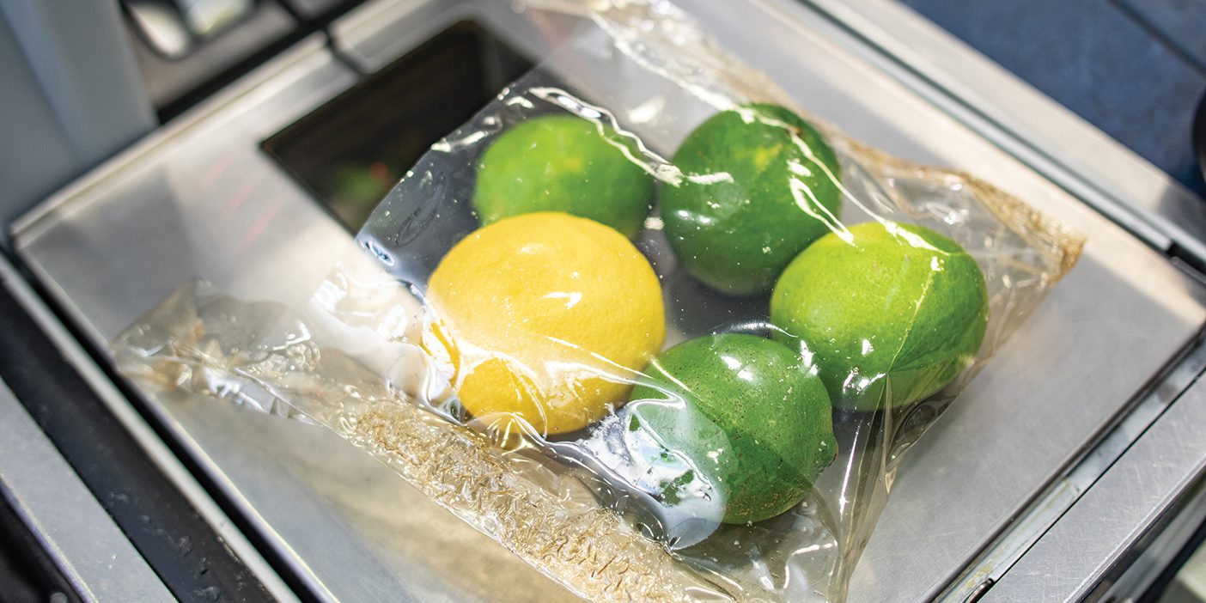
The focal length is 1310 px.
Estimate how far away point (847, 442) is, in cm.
37.8
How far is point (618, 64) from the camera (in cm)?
48.4
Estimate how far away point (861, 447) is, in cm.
37.8
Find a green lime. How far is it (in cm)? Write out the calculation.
Pixel: (884, 311)
Opposite edges: (770, 307), (985, 319)
Size in pixels = √((985 − 770)² + (319 − 307)²) = 215 px
True size ≈ 6.1 cm
Distance = focal length × true size ÷ size in pixels = 1310 × 6.1 ÷ 215 = 37.2 cm
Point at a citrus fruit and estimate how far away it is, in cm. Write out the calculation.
Pixel: (545, 321)
Opposite edges: (424, 340), (661, 307)
Size in pixels = √((661 − 424)² + (340 − 307)²) = 239 px
True size ≈ 6.7 cm
Distance = focal length × true size ÷ size in pixels = 1310 × 6.7 ÷ 239 = 36.7 cm
